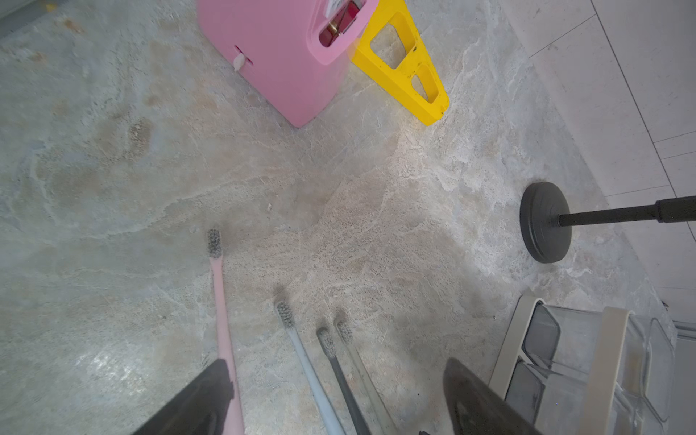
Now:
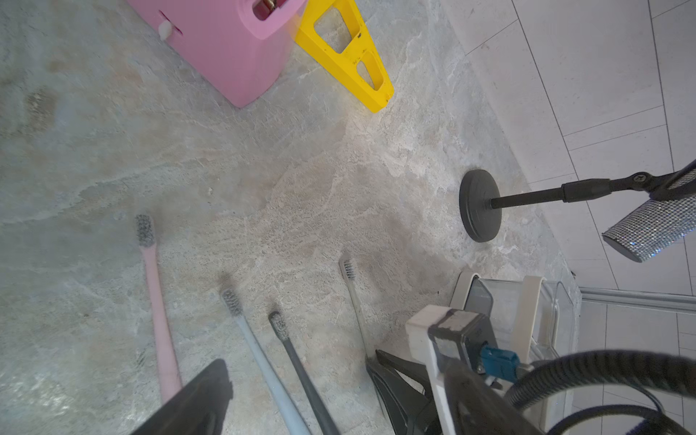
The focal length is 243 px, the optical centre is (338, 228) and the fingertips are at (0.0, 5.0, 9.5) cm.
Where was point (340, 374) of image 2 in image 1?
[386, 396]
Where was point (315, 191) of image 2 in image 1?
[366, 206]
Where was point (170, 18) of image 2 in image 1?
[244, 51]
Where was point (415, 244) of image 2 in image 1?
[468, 262]
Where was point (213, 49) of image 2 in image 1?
[279, 76]
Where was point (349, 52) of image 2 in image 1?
[404, 67]
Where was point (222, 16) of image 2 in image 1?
[291, 47]
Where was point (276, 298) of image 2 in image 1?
[325, 312]
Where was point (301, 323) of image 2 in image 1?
[348, 339]
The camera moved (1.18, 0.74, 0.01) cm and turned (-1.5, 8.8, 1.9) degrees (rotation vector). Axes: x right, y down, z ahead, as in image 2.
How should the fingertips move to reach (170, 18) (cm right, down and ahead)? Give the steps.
Same point in image 1: (244, 51)
Lens distortion: small
With the camera's turn undone = (244, 51) rotated by (1.5, -8.8, -1.9) degrees = (189, 31)
Parallax in x = 189 - 170 = 19 px
Pixels from centre = 189 - 338 = -149 px
Depth = (focal length * move right - pixels from centre * move ahead) / parallax = (243 * 1.18 - (-149) * 0.01) / 19 = (286.74 - (-1.49)) / 19 = 288.23 / 19 = 15.2 cm
Right of the camera: about -10.4 cm
Down from the camera: about -12.3 cm
From the fingertips = (right, down, depth) - fingertips = (-10.4, -12.3, 15.2) - (0.0, 5.0, 9.5) = (-10.4, -17.3, 5.7) cm
Between the fingers? no
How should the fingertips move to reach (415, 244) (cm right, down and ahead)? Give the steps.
Same point in image 1: (468, 262)
Lens distortion: small
With the camera's turn undone = (468, 262) rotated by (1.5, -8.8, -1.9) degrees = (424, 250)
Parallax in x = 424 - 415 = 9 px, too small to triangulate
Depth: about 31.1 cm
Right of the camera: about 9.9 cm
Down from the camera: about 1.9 cm
From the fingertips = (right, down, depth) - fingertips = (9.9, 1.9, 31.1) - (0.0, 5.0, 9.5) = (9.9, -3.1, 21.6) cm
Between the fingers? no
